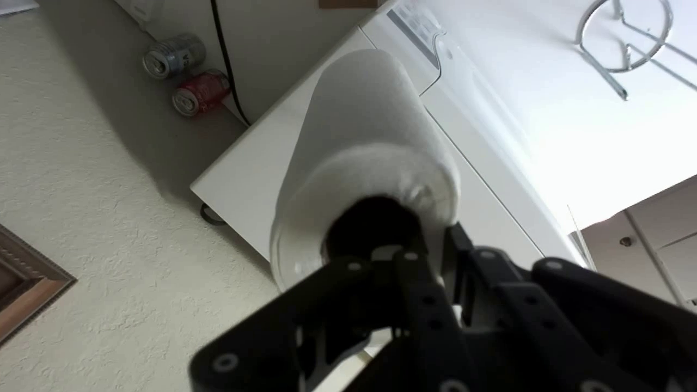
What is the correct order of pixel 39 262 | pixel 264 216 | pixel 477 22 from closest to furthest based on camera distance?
1. pixel 39 262
2. pixel 264 216
3. pixel 477 22

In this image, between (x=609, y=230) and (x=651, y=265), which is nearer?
(x=651, y=265)

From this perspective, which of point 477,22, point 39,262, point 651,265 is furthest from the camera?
point 651,265

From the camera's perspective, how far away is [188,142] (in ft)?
2.431

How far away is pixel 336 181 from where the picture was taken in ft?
0.493

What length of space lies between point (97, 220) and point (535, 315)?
0.600m

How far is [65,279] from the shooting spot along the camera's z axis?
47.6cm

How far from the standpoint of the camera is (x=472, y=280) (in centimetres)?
12.1

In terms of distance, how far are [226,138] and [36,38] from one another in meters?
0.332

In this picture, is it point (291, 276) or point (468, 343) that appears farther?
point (291, 276)

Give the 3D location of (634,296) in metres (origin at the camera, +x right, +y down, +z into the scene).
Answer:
(0.075, 0.026, 0.106)

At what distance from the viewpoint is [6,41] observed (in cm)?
59.2

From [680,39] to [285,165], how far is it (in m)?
0.634

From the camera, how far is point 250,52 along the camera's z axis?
79.7 centimetres

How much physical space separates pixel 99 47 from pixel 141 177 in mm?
275

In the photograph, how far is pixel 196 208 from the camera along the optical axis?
675 mm

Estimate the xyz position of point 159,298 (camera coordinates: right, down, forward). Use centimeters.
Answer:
(-26.5, 13.9, 55.1)

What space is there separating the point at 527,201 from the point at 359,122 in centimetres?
39.1

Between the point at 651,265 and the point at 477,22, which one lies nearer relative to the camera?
the point at 477,22

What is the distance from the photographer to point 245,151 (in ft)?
1.750

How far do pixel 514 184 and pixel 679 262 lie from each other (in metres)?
0.902

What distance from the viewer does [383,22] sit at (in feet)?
1.396

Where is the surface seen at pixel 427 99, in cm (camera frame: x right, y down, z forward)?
(8.4, -11.0, 44.9)
